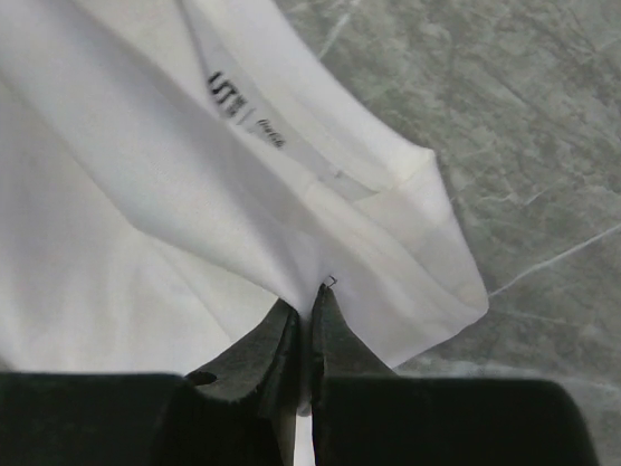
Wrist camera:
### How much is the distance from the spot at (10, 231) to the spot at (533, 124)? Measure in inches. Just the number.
10.4

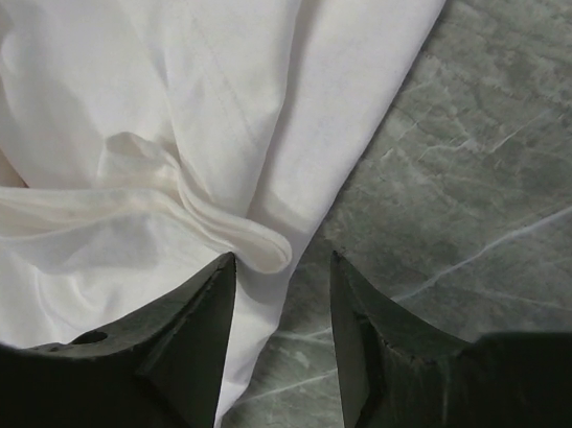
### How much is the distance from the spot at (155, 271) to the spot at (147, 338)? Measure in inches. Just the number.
4.4

